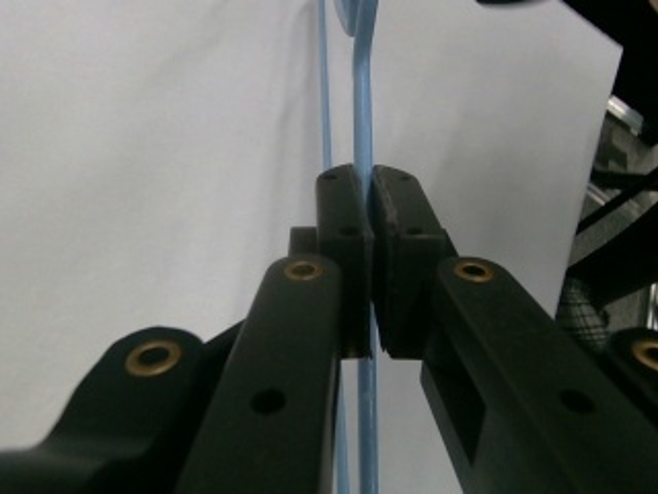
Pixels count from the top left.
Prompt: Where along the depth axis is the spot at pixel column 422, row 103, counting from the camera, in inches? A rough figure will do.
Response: 12 inches

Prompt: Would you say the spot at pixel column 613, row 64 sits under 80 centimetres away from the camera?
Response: Yes

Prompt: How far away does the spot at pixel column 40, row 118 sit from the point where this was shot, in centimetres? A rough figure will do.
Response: 21 centimetres

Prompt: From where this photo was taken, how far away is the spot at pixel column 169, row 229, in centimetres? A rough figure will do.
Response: 21 centimetres

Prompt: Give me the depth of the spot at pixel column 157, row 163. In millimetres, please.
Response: 219 millimetres

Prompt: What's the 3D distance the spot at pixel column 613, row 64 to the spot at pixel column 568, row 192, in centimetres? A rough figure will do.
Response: 18 centimetres

